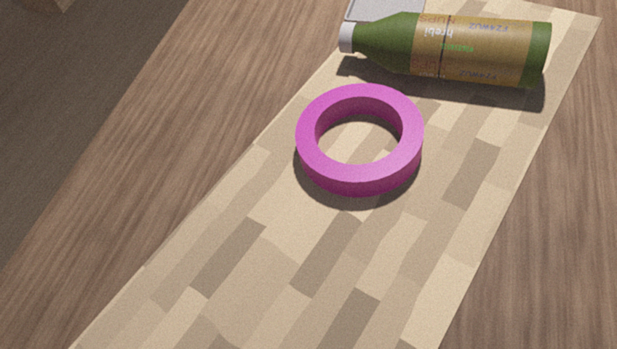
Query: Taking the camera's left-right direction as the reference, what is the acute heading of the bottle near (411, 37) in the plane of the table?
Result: around 19°
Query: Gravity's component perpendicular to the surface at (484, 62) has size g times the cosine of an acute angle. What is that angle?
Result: around 69°
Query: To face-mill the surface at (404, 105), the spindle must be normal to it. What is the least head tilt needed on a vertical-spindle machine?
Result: around 0°
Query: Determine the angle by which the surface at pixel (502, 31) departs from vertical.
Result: around 76°
